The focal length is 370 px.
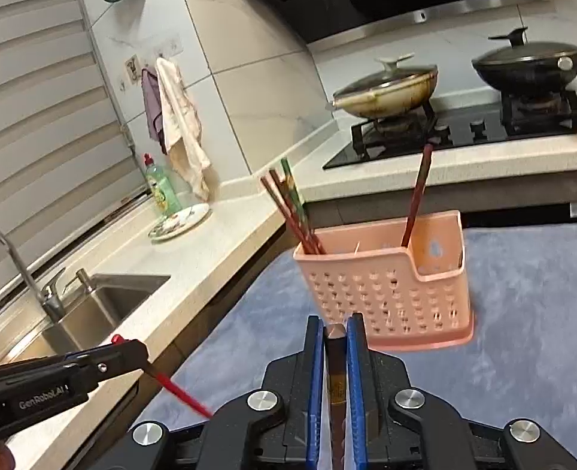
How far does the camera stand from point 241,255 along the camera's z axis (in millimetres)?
760

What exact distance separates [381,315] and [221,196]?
0.788 meters

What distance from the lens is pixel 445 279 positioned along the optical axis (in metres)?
0.355

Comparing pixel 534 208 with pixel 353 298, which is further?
pixel 534 208

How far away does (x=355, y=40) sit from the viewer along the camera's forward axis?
121.4 centimetres

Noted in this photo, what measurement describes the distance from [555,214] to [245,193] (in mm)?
809

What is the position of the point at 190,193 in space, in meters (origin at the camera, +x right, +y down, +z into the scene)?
(-0.322, -0.132, 1.175)

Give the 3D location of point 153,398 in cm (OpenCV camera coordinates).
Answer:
(-23.3, 26.9, 55.1)

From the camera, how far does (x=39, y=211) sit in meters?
0.936

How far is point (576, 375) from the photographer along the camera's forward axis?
0.274 meters

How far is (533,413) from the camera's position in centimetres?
26.8

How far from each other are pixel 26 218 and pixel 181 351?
69.2 centimetres

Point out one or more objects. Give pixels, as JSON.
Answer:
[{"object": "dark chopstick", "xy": [336, 409]}]

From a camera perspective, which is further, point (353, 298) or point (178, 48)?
point (178, 48)

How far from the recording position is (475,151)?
0.727 meters

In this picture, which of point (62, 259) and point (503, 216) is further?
point (62, 259)

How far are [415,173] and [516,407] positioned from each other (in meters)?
0.579

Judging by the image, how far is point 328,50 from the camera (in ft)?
4.219
